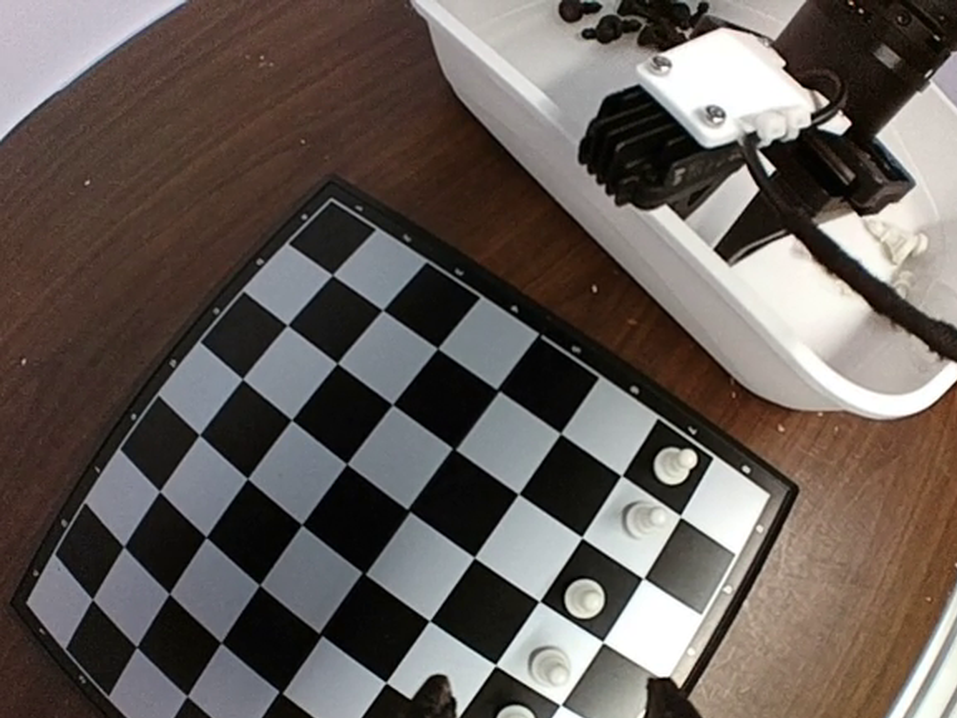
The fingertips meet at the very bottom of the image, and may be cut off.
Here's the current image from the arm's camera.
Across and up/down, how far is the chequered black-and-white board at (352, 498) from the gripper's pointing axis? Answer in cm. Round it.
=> Left by 8cm; down by 3cm
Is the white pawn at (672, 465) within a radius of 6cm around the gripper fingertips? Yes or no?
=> No
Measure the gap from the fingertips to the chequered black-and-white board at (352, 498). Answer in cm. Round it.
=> 15cm
